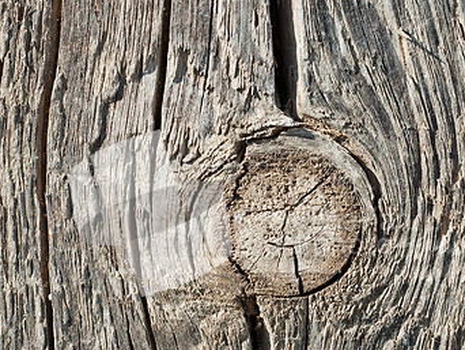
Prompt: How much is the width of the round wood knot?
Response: 34 mm

